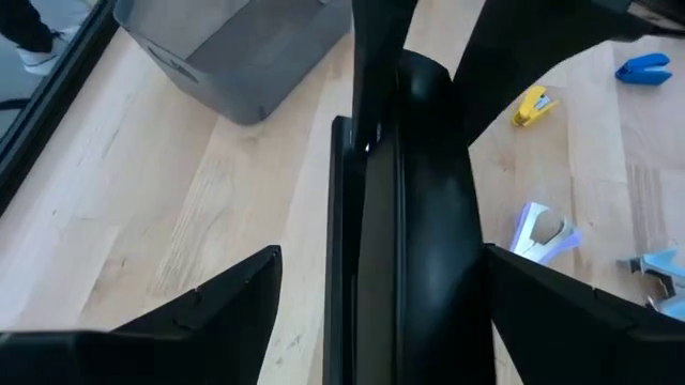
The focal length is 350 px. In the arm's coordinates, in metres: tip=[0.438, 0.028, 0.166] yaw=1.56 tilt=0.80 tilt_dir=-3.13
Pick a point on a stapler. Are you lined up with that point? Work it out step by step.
Stapler: at (643, 70)
Spot straight below the gripper: (377, 256)
Gap right in the picture ≈ 0.264 m
Gap up in the picture ≈ 0.215 m
Picture right, in the arm's axes = (cos(yaw), sin(yaw)) = (cos(1.56), sin(1.56)) = (0.011, 1.000)
Picture up, in the arm's axes = (-sin(yaw), cos(yaw)) = (-1.000, 0.011)
Move = gap right × picture right + gap up × picture up = 0.264 × (0.011, 1.000) + 0.215 × (-1.000, 0.011) = (-0.212, 0.266) m
Goal = tip + move = (0.438, 0.028) + (-0.212, 0.266) = (0.226, 0.294) m
Distance to move = √((-0.212)² + 0.266²) = 0.340 m
Lined up (within 0.02 m)? 0.340 ≥ 0.02, so no
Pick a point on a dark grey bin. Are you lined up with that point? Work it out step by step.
Dark grey bin: at (237, 48)
Spot straight below the gripper: (377, 256)
Gap right in the picture ≈ -0.131 m
Gap up in the picture ≈ 0.273 m
Picture right, in the arm's axes = (cos(yaw), sin(yaw)) = (cos(1.56), sin(1.56)) = (0.011, 1.000)
Picture up, in the arm's axes = (-sin(yaw), cos(yaw)) = (-1.000, 0.011)
Move = gap right × picture right + gap up × picture up = -0.131 × (0.011, 1.000) + 0.273 × (-1.000, 0.011) = (-0.274, -0.128) m
Goal = tip + move = (0.438, 0.028) + (-0.274, -0.128) = (0.164, -0.100) m
Distance to move = √((-0.274)² + (-0.128)²) = 0.302 m
Lined up (within 0.02 m)? 0.302 ≥ 0.02, so no
